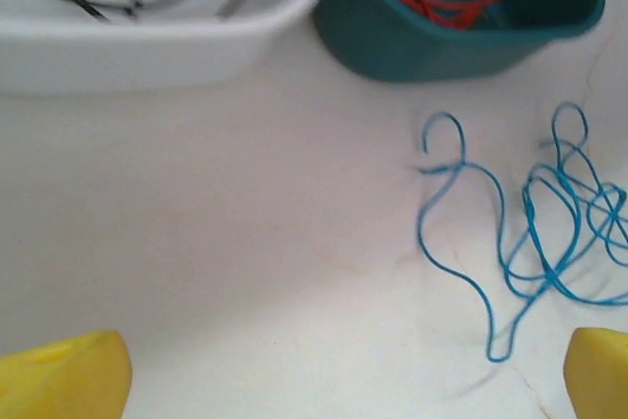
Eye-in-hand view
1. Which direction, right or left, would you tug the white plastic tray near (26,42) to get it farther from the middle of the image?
left
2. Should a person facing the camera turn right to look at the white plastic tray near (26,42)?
yes
